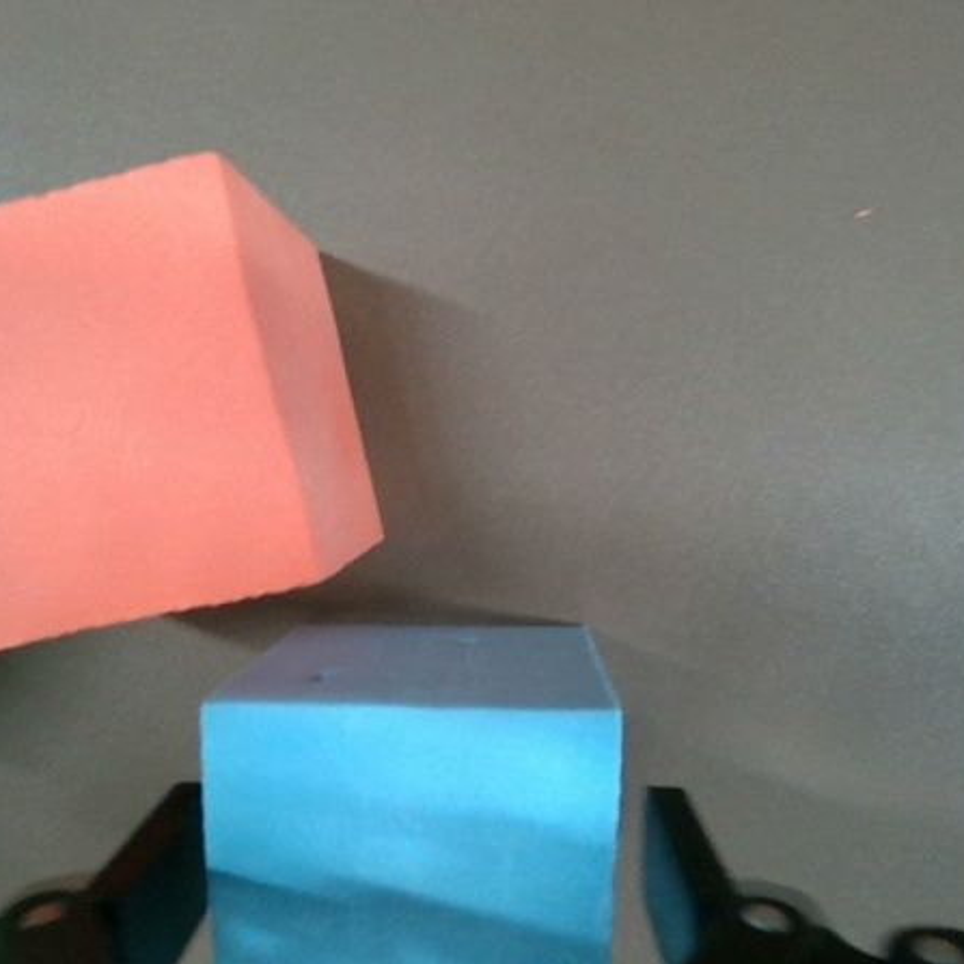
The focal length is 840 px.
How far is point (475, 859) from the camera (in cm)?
11.8
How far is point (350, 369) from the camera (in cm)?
17.5
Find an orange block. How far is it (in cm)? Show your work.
Pixel: (102, 372)
Edges: (55, 193), (159, 612)
Apparent span = sqrt((159 - 55)^2 + (612 - 193)^2) = 432 px
True span: about 6.0 cm
Distance from the camera = focal length * true span / apparent span = 840 * 6.0 / 432 = 11.7 cm
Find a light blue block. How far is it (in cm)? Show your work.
Pixel: (410, 781)
Edges: (205, 830), (615, 830)
Apparent span = 615 - 205 = 410 px
True span: about 5.8 cm
Distance from the camera = focal length * true span / apparent span = 840 * 5.8 / 410 = 11.9 cm
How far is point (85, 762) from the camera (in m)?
0.186
